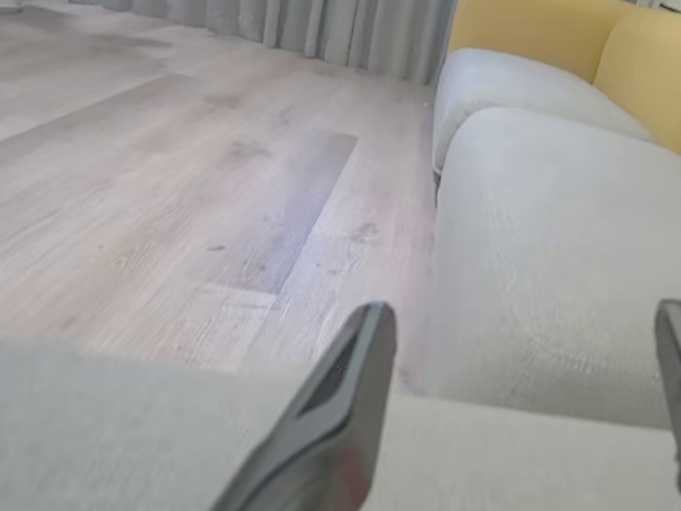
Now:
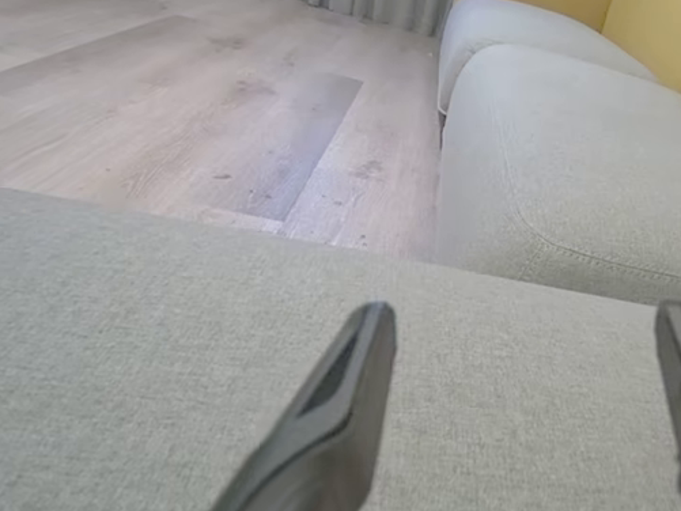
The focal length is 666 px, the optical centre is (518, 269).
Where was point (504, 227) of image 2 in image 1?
[499, 330]
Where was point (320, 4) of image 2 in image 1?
[315, 56]
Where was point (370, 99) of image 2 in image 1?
[365, 156]
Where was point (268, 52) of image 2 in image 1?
[264, 109]
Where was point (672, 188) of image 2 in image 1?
[667, 278]
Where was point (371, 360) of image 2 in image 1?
on the gripper
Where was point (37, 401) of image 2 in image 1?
out of view
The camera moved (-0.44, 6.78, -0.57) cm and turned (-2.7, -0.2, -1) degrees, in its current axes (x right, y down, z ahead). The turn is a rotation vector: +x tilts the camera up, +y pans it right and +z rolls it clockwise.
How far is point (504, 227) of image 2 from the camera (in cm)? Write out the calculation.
In image 1: (499, 330)
Lens distortion: small
Corrected for the turn = (499, 330) rotated by (2.7, 0.2, 1) degrees = (501, 298)
Disparity in y = 298 − 227 = 71 px
Pixels from centre = 298 − 269 = 29 px
Depth = (focal length × move down − pixels from centre × move ahead) ÷ disparity = (666 × 6.78 − 29 × (-0.57)) ÷ 71 = (4515.48 − (-16.53)) ÷ 71 = 4532.01 ÷ 71 = 63.8 cm
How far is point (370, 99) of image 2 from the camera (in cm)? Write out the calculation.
In image 1: (365, 156)
Lens distortion: small
Corrected for the turn = (365, 156) rotated by (2.7, 0.2, 1) degrees = (368, 121)
Disparity in y = 121 − 99 = 22 px
Pixels from centre = 121 − 269 = -148 px
Depth = (focal length × move down − pixels from centre × move ahead) ÷ disparity = (666 × 6.78 − (-148) × (-0.57)) ÷ 22 = (4515.48 − 84.36) ÷ 22 = 4431.12 ÷ 22 = 201.4 cm
